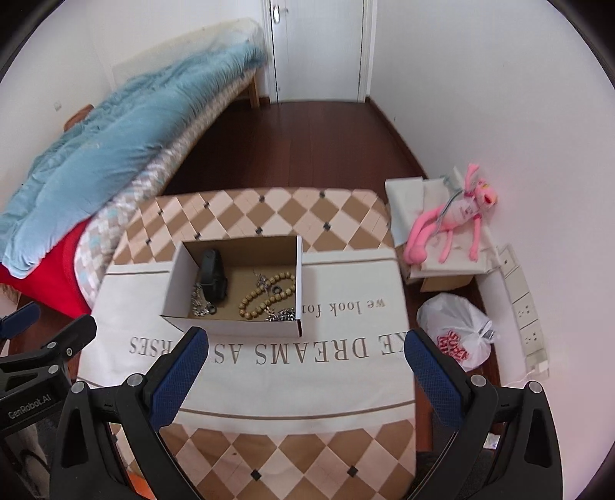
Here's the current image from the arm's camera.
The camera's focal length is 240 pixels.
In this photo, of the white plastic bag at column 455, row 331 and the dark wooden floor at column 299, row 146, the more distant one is the dark wooden floor.
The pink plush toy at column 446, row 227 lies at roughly 73.4 centimetres from the camera.
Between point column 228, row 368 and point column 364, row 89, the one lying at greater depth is point column 364, row 89.
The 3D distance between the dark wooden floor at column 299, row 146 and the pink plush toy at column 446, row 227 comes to 106.7 centimetres.
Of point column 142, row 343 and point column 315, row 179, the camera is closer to point column 142, row 343.
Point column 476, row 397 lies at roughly 5.4 centimetres from the camera.
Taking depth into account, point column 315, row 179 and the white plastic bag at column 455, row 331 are 98.5 centimetres apart.
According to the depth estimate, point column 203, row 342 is 10.4 centimetres from the camera.
